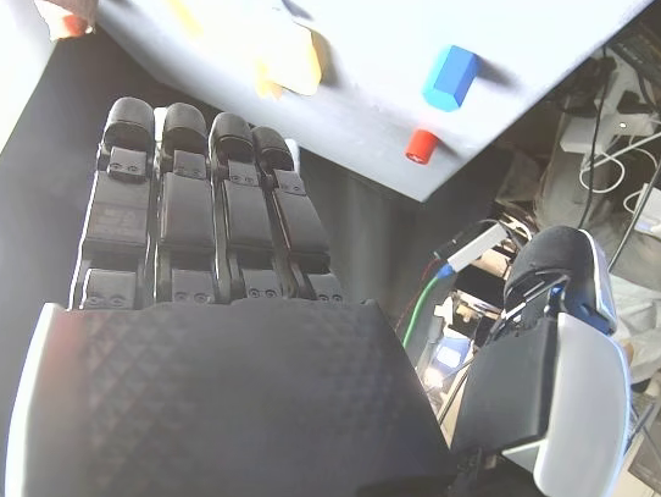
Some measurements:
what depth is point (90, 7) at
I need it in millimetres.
441 mm.
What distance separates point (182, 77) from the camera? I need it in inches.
27.1 in.
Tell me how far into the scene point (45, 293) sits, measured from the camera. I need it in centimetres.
61.1 cm.
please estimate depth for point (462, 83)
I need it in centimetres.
30.7 cm.
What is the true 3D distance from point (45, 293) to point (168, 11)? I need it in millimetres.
475 mm.
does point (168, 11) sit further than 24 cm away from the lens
Yep.
